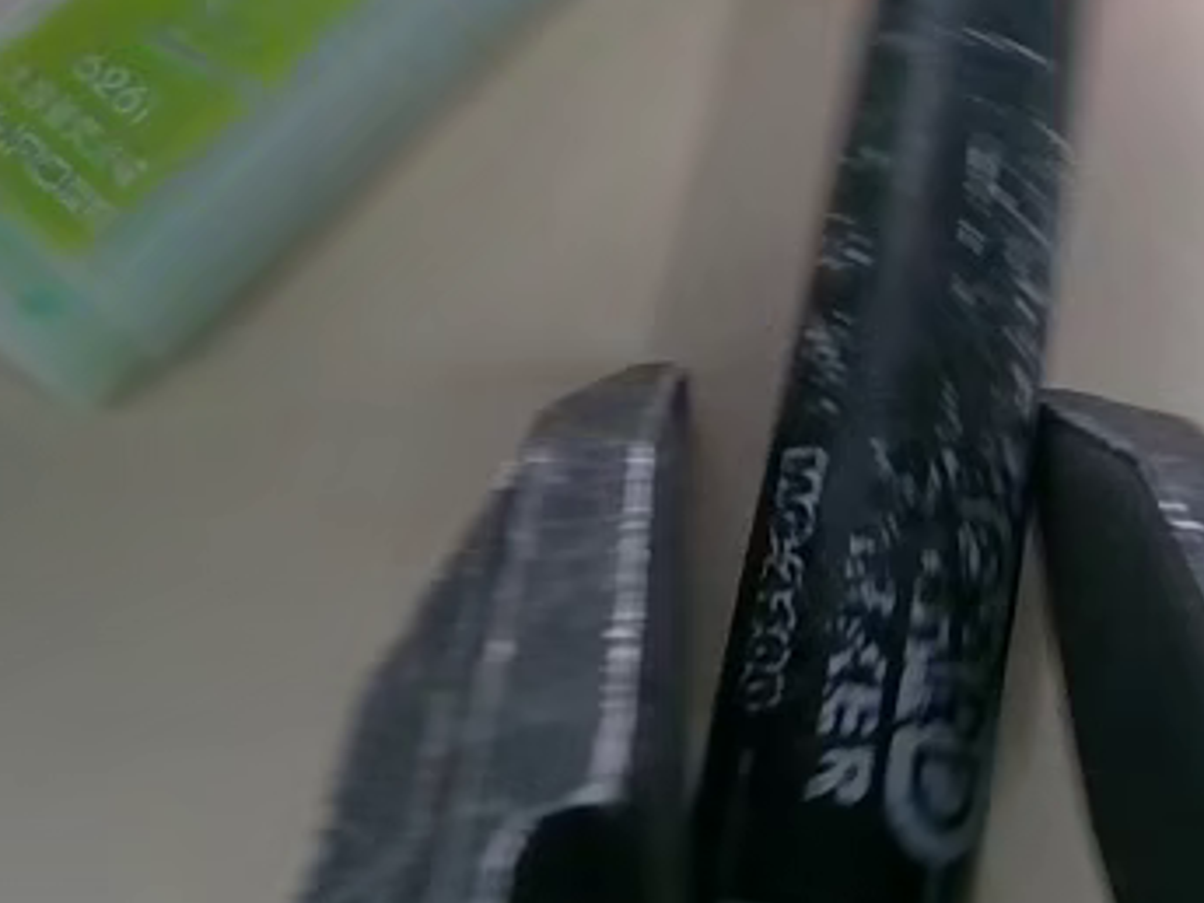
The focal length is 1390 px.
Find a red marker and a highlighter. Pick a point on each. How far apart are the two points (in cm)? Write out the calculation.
Red marker: pixel (848, 768), depth ≈ 8.0 cm
Highlighter: pixel (173, 110), depth ≈ 9.6 cm
Offset in the image plane ≈ 6.1 cm
Depth offset = 9.6 - 8.0 = 1.6 cm
Distance = √(offset in the image plane² + depth offset²) = √(6.1² + 1.6²) = 6.3 cm
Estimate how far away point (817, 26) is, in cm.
11.9
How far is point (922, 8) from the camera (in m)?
0.102
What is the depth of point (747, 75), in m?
0.116
